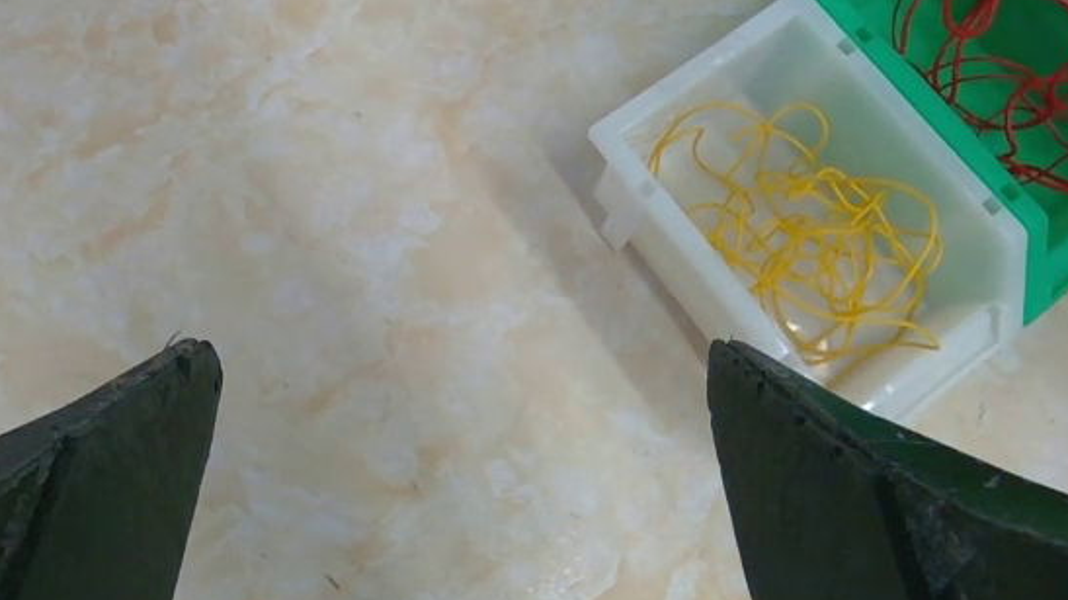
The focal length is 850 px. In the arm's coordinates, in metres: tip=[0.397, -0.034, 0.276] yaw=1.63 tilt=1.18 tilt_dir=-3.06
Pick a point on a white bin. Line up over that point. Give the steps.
White bin: pixel (787, 59)
Spot straight below the gripper: (489, 458)
Gap right in the image: about 0.140 m
Gap up in the image: about 0.173 m
Image right, in the arm's axes = (cos(yaw), sin(yaw)) = (cos(1.63), sin(1.63)) = (-0.059, 0.998)
Image up, in the arm's axes = (-sin(yaw), cos(yaw)) = (-0.998, -0.059)
Move = gap right * image right + gap up * image up = 0.140 * (-0.059, 0.998) + 0.173 * (-0.998, -0.059) = (-0.181, 0.130) m
Target = tip + move = (0.397, -0.034) + (-0.181, 0.130) = (0.216, 0.096) m
Length of the move = sqrt((-0.181)^2 + 0.130^2) = 0.223 m
Lined up before moving (within 0.02 m)? 0.223 >= 0.02, so no
